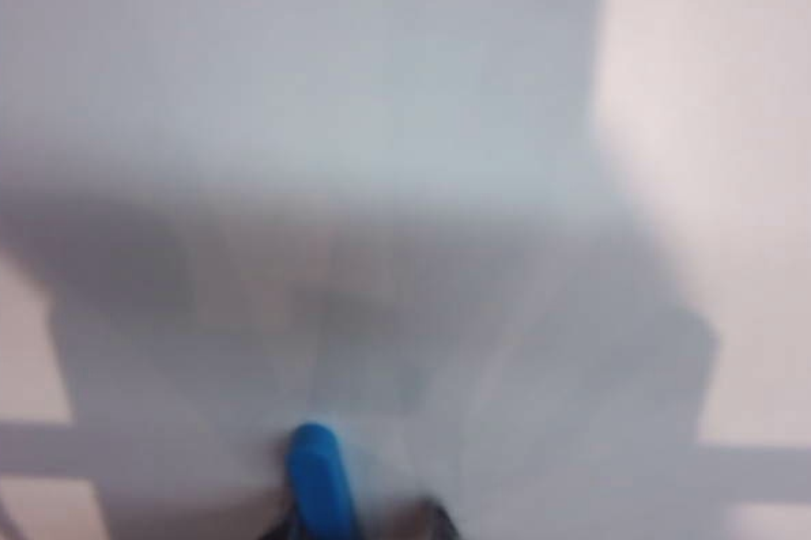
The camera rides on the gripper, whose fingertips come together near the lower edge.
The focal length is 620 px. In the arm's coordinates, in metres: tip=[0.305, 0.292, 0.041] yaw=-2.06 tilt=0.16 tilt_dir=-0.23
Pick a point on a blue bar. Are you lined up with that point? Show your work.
Blue bar: pixel (323, 505)
Going straight down, the gripper lands at: (365, 519)
Error right in the picture ≈ -0.006 m
Error up in the picture ≈ 0.005 m
Picture right, in the arm's axes = (cos(yaw), sin(yaw)) = (cos(-2.06), sin(-2.06)) = (-0.470, -0.883)
Picture up, in the arm's axes = (-sin(yaw), cos(yaw)) = (0.883, -0.470)
Move = error right · picture right + error up · picture up = -0.006 · (-0.470, -0.883) + 0.005 · (0.883, -0.470) = (0.007, 0.003) m
Goal = tip + move = (0.305, 0.292) + (0.007, 0.003) = (0.312, 0.295) m
Length of the move = √(0.007² + 0.003²) = 0.008 m
Lined up (within 0.02 m)? 0.008 < 0.02, so yes
